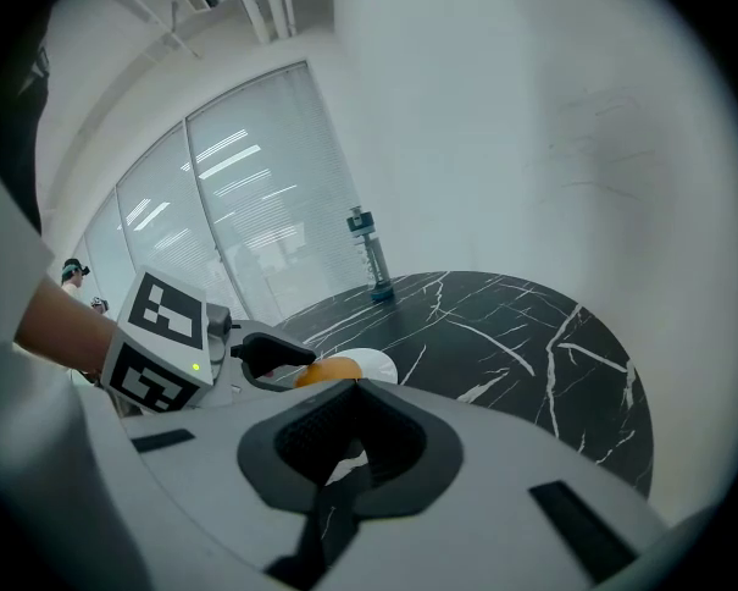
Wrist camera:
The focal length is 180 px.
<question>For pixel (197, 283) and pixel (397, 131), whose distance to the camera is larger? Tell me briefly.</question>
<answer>Pixel (197, 283), by depth.</answer>
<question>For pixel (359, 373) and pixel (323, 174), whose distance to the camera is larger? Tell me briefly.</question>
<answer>Pixel (323, 174), by depth.</answer>
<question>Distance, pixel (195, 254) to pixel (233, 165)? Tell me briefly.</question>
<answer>approx 0.754 m</answer>
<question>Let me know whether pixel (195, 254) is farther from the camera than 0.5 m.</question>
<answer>yes</answer>
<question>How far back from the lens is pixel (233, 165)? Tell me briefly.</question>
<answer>Close to 0.971 m.</answer>
